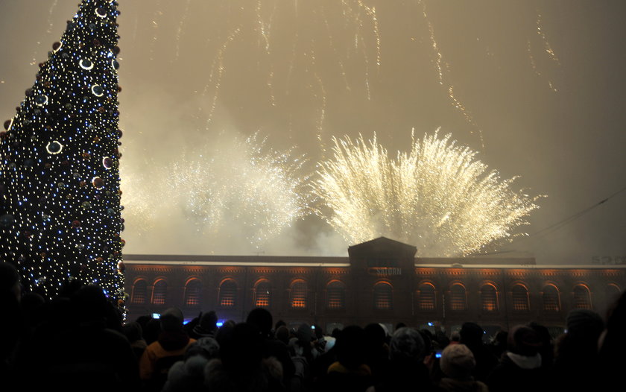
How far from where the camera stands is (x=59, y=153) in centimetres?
1350

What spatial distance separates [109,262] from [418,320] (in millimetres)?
31306

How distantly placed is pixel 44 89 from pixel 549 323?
136 ft

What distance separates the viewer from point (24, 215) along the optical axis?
12.6m

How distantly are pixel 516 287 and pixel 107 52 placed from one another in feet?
125

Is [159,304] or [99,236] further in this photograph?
[159,304]

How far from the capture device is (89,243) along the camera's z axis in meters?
13.7

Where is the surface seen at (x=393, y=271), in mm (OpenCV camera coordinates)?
(7153, 6754, 40844)

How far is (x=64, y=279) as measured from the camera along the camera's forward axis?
1300cm

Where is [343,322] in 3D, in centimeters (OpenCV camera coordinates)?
(270, 1104, 3997)

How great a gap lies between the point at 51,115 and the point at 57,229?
344 centimetres

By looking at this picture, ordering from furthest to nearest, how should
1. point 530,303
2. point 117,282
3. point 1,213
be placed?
point 530,303 > point 117,282 > point 1,213

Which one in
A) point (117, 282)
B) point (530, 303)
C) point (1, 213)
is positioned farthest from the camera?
point (530, 303)

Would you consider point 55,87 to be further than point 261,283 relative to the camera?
No

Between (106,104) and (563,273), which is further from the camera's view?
(563,273)

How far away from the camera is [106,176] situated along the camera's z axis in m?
14.4

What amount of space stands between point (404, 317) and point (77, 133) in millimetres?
32553

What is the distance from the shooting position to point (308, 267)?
136 ft

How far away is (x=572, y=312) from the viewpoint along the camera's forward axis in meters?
4.19

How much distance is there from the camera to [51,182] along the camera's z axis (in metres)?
13.3

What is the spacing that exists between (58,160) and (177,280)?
29.7 m

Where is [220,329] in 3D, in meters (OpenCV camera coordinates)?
(-1.19, 1.70, 5.85)

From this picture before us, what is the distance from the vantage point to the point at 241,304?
4066 centimetres
